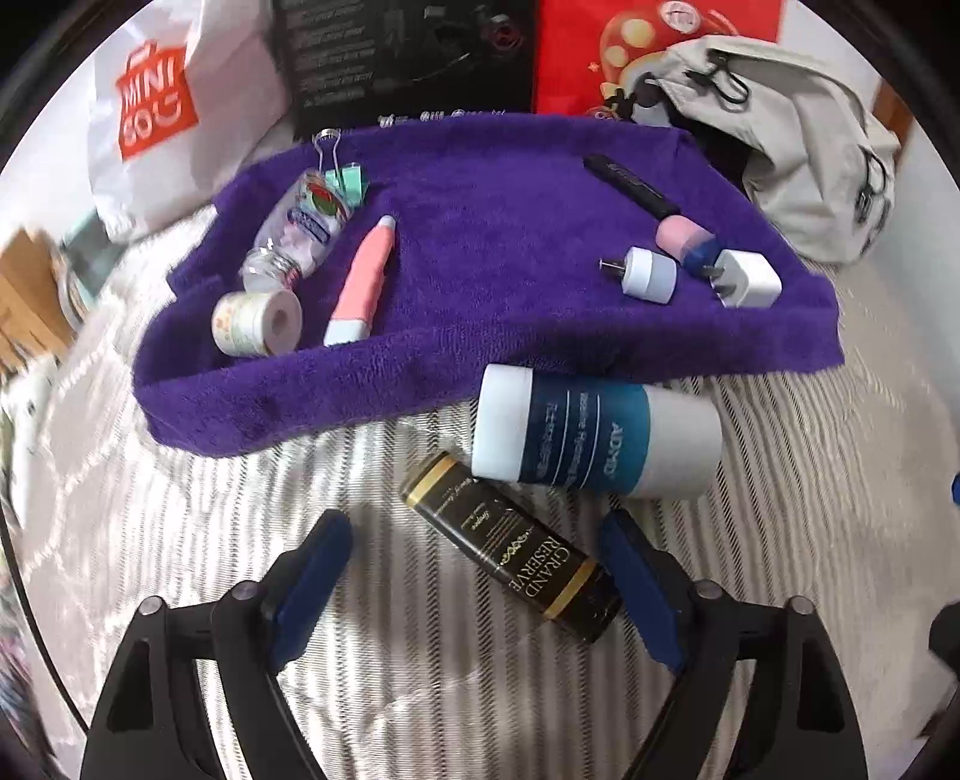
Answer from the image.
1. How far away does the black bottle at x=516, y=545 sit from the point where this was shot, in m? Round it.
0.10 meters, roughly.
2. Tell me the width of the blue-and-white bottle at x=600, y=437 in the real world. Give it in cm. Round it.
The blue-and-white bottle at x=600, y=437: about 3 centimeters.
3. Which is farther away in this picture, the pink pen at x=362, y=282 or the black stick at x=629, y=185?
That's the black stick.
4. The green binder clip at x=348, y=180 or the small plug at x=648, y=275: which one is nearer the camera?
Looks like the small plug.
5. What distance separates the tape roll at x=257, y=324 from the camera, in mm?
The camera is 121 millimeters from the tape roll at x=257, y=324.
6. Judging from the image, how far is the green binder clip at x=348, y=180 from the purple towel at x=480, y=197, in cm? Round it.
approx 8 centimeters
